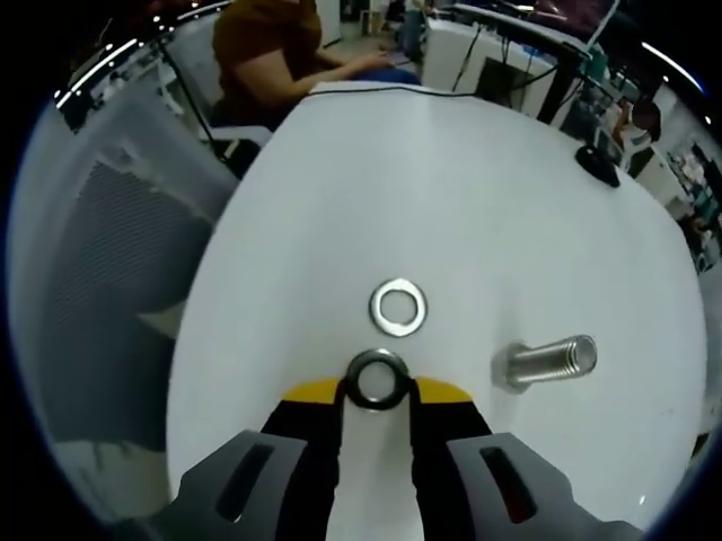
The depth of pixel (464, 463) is 4.5 centimetres.
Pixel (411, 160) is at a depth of 20.1 centimetres.
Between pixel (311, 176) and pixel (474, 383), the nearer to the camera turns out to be pixel (474, 383).
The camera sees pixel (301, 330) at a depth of 13.9 centimetres.
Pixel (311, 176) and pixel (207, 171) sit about 10.3 centimetres from each other.
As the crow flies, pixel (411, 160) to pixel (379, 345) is 16.4 centimetres.
